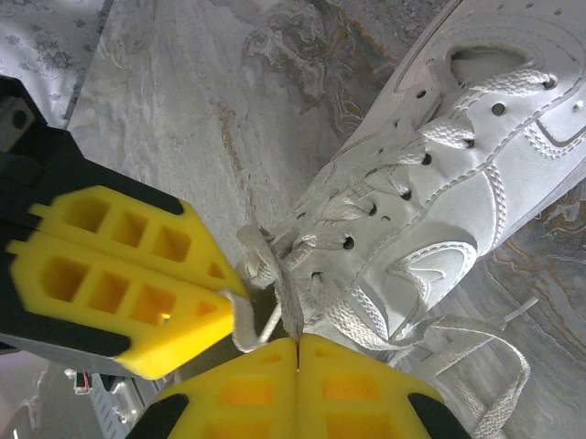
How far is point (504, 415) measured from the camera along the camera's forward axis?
0.161m

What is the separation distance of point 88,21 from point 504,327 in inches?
24.75

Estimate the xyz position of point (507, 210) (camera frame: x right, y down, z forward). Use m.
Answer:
(0.075, -0.003, 0.125)

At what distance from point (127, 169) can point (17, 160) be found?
12.86 inches

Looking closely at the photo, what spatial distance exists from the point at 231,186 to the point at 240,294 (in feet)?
0.628

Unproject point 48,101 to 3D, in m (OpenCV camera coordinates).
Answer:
(-0.377, -0.183, 0.543)

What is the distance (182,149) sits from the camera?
1.118 ft

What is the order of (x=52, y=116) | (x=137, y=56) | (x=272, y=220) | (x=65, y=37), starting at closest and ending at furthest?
(x=272, y=220) → (x=137, y=56) → (x=65, y=37) → (x=52, y=116)

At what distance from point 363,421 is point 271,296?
0.065 metres

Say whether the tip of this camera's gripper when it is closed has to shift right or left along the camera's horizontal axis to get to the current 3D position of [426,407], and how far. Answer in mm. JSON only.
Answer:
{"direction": "right", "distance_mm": 21}

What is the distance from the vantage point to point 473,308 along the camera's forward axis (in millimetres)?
174

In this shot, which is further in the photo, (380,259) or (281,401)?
(380,259)

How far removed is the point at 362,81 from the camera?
8.86 inches

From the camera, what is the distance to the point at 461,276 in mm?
133

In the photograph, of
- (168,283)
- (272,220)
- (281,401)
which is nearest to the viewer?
(281,401)

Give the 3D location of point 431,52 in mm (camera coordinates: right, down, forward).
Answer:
(53, -65, 137)

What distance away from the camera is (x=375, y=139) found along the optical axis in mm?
143

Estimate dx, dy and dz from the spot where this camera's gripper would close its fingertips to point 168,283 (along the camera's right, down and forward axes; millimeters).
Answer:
(-37, -17, 9)

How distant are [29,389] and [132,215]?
0.571 meters

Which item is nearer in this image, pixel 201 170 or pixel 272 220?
pixel 272 220

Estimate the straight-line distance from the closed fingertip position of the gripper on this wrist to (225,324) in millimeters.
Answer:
27

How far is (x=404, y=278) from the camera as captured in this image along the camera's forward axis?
0.121m

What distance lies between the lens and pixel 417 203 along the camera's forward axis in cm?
11.6

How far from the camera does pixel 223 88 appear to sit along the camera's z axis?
1.019ft

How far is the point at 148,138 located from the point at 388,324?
13.58 inches

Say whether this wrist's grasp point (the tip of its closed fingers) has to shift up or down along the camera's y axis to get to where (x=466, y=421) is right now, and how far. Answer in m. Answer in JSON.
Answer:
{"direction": "down", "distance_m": 0.062}

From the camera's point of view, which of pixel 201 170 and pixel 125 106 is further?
pixel 125 106
